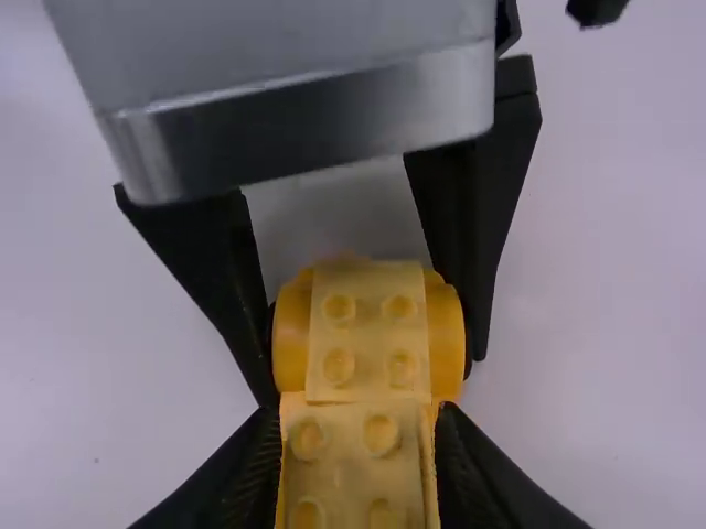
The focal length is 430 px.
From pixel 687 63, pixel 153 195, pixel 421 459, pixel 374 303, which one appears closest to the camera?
pixel 153 195

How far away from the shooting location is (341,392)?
0.363 feet

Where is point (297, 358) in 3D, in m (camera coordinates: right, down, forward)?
(-0.016, 0.025, 0.120)

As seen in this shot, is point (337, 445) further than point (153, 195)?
Yes

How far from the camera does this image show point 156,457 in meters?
0.140

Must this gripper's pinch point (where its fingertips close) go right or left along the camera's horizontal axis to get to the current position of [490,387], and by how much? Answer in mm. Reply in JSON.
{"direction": "right", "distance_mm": 46}

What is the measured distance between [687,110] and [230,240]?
22.4 centimetres

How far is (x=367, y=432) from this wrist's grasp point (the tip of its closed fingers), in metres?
0.012

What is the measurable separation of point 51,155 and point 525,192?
21.7 centimetres

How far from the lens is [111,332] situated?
0.525 ft

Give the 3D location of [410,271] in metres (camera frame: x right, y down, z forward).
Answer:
(0.017, 0.001, 0.128)

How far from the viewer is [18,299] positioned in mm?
167

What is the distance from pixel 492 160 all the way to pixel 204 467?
0.091 meters

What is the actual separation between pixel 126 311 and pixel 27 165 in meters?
0.098

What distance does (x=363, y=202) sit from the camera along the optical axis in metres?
0.185

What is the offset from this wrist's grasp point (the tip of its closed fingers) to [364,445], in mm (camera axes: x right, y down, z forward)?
(2, 7, 9)

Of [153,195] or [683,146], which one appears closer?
[153,195]

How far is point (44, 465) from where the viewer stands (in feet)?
0.457

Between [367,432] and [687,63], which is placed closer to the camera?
[367,432]

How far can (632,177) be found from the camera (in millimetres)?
187

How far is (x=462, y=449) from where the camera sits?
71 mm

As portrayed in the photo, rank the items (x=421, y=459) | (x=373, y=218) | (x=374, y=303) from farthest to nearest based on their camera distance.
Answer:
(x=373, y=218) → (x=374, y=303) → (x=421, y=459)

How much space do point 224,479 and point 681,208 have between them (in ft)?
0.664

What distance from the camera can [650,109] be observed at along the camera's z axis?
20.5cm

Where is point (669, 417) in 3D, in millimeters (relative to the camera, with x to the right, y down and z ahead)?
(104, 49, 142)

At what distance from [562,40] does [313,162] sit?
230mm

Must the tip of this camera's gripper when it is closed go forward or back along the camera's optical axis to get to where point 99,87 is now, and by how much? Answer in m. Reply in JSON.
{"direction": "back", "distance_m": 0.041}
